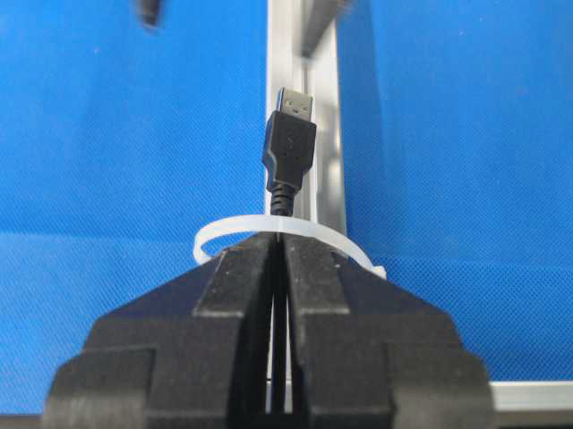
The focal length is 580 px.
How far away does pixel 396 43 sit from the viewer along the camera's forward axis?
0.288 meters

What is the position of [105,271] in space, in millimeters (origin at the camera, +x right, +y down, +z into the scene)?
(-71, 19, 231)

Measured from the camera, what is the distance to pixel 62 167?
0.830ft

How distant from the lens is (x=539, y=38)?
291 millimetres

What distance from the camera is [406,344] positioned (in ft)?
0.256

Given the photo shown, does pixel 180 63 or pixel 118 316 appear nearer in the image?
pixel 118 316

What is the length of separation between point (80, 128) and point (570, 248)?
0.218m

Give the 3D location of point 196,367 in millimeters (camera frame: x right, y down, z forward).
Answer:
(-11, 18, 72)

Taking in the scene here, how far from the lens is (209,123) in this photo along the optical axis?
0.264 metres

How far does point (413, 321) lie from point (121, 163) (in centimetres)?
19.7

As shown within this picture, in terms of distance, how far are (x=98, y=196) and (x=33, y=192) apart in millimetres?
28

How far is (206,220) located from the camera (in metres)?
0.242

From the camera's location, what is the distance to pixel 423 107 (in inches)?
10.66

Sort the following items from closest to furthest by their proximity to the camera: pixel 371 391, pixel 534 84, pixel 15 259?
pixel 371 391, pixel 15 259, pixel 534 84

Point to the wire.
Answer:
(280, 201)

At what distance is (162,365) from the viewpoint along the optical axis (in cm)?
7.3

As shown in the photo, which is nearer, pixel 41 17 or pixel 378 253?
pixel 378 253

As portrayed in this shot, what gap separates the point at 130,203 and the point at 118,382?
18.3cm
